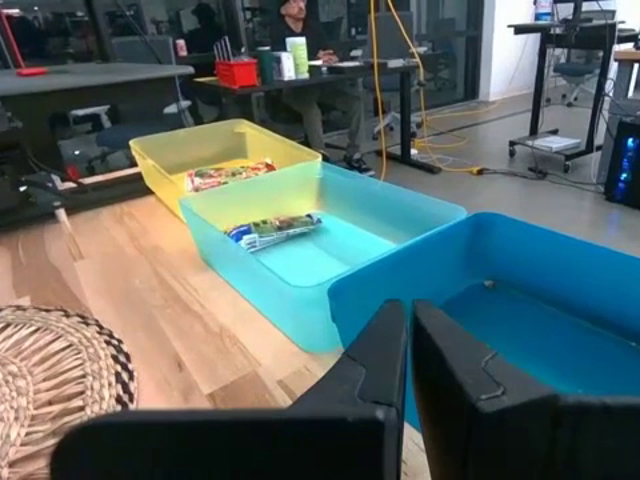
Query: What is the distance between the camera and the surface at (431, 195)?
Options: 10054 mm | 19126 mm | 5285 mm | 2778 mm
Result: 2778 mm
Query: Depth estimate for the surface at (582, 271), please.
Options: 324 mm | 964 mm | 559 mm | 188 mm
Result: 324 mm
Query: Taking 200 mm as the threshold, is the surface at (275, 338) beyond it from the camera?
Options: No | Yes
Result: Yes
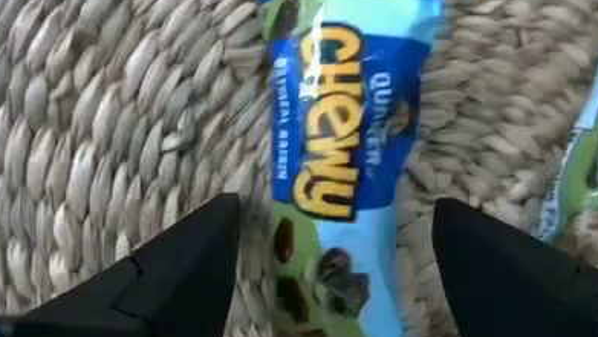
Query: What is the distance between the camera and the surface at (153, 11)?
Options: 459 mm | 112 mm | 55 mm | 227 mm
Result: 112 mm
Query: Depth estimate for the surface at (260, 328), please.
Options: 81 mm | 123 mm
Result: 123 mm
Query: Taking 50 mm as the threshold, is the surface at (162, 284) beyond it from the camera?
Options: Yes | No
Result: Yes
